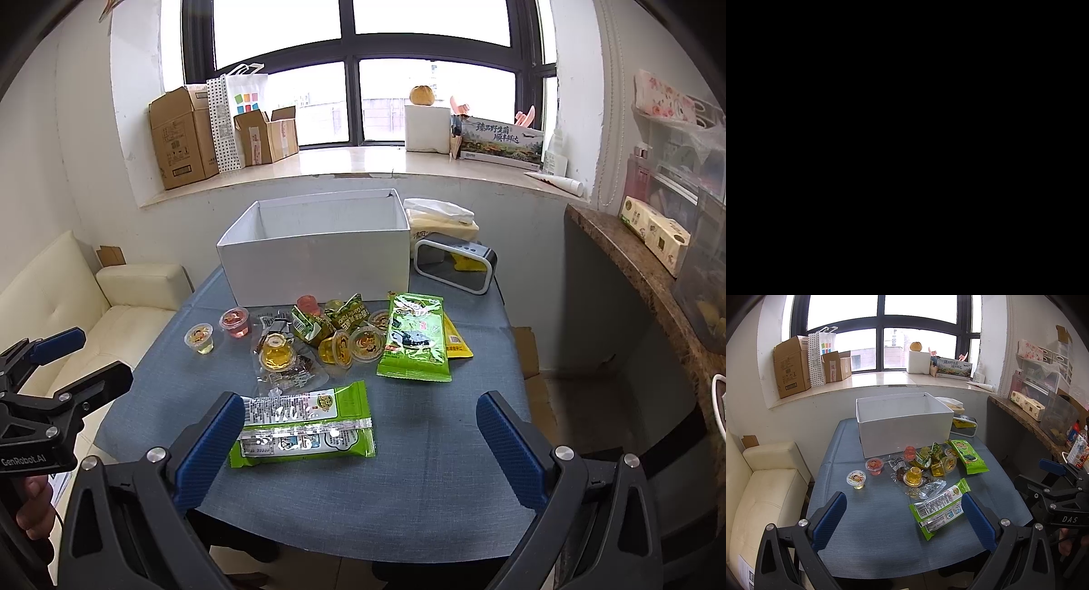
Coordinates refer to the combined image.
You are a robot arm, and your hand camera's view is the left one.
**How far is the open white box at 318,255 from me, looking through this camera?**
38.2 centimetres or so.

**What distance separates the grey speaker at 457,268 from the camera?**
It's about 49.6 centimetres away.

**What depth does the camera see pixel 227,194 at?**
Estimated at 68.0 centimetres.

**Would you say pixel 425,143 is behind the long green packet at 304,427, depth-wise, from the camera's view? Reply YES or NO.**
YES.

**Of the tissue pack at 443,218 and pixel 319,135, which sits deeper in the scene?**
Pixel 319,135, by depth.

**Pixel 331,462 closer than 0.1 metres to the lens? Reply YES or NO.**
NO.

